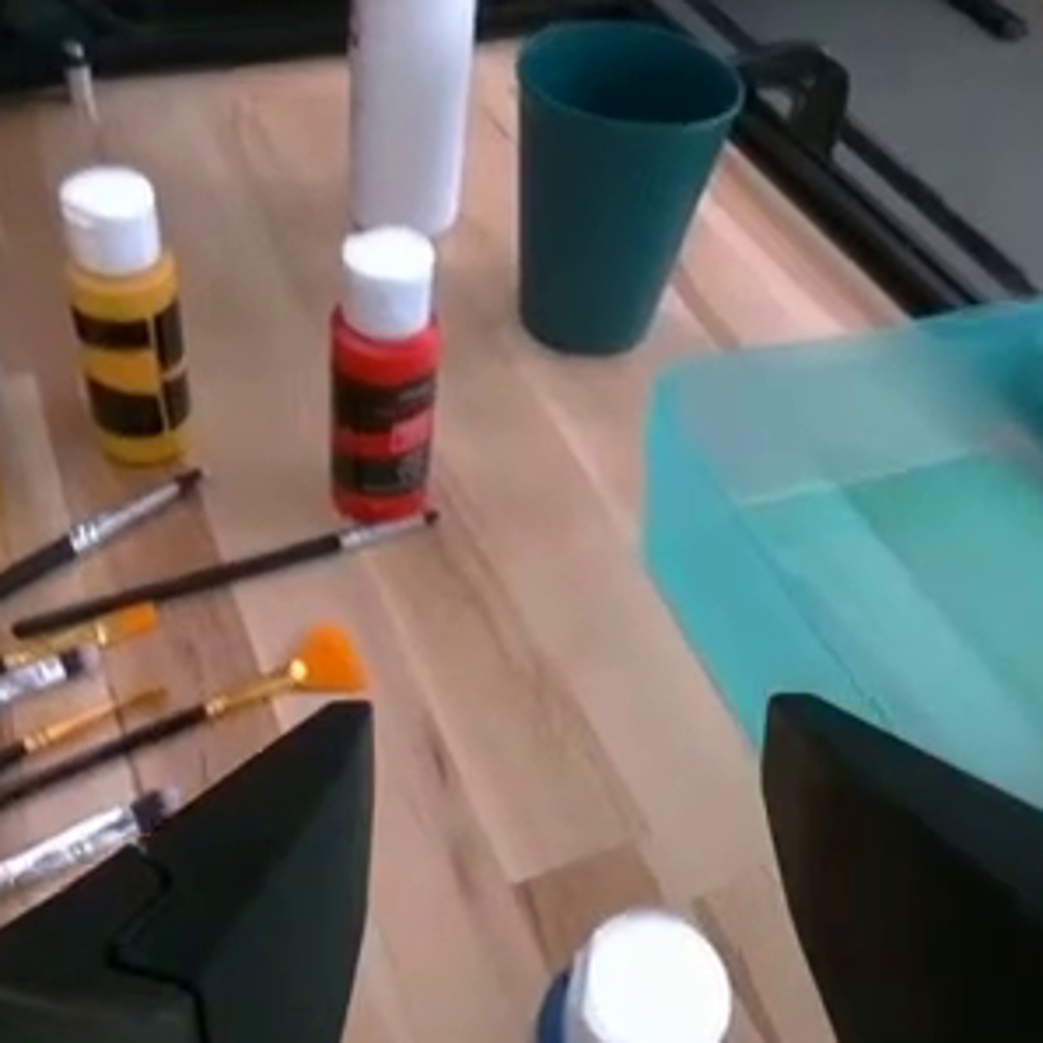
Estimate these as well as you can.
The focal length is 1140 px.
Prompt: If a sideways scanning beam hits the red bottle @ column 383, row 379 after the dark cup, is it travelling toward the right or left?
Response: Left

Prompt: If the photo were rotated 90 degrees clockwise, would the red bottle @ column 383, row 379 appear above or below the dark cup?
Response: Above

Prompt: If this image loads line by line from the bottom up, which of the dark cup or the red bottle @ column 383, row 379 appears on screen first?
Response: The red bottle

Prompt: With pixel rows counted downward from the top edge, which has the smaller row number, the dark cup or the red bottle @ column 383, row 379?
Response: The dark cup

